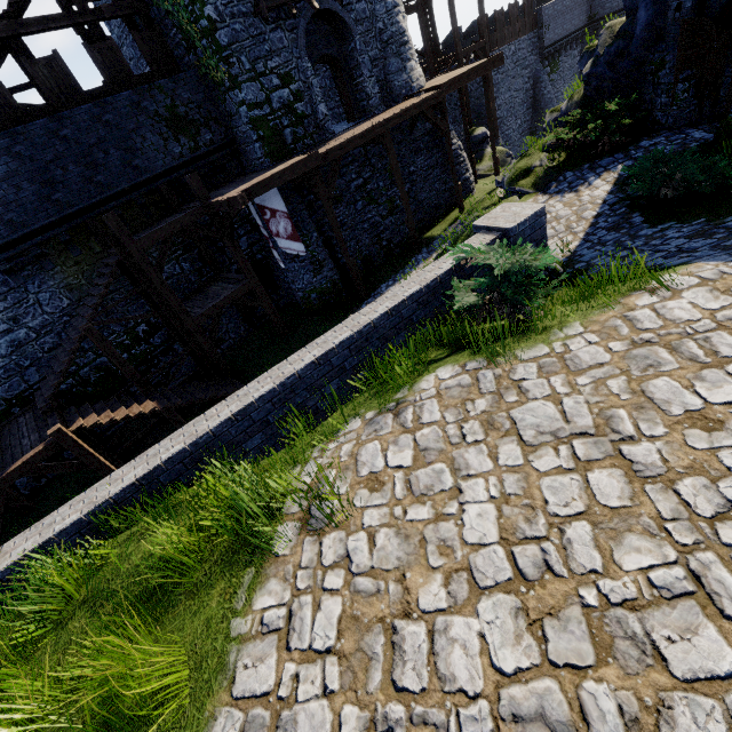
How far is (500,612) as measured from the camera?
7.96ft

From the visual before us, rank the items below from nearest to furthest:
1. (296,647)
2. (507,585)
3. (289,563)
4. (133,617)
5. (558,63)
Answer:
1. (507,585)
2. (296,647)
3. (289,563)
4. (133,617)
5. (558,63)

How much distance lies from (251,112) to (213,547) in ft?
53.4

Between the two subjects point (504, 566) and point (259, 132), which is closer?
point (504, 566)

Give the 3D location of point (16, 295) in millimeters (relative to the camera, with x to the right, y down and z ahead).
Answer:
(-12135, -2443, 12711)

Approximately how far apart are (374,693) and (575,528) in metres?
1.75

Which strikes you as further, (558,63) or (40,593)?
(558,63)

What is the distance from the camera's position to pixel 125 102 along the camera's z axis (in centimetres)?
1326

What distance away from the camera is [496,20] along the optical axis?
26.1 meters

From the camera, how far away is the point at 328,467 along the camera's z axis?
362 cm

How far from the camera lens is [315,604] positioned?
9.45 feet

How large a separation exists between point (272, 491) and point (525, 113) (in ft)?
126

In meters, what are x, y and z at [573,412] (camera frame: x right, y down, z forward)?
(1.92, 0.43, 3.38)

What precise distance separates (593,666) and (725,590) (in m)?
0.91

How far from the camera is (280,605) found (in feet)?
9.73

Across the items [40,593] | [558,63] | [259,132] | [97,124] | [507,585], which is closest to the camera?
[507,585]

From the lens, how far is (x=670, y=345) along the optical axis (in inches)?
140

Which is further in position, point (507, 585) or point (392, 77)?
point (392, 77)

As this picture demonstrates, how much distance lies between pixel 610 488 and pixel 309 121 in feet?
59.2

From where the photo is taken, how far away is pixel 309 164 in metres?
13.3

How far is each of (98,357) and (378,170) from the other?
15.1 meters

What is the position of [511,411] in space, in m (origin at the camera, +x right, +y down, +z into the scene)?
(1.45, 0.45, 3.64)

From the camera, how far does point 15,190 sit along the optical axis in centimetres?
1181
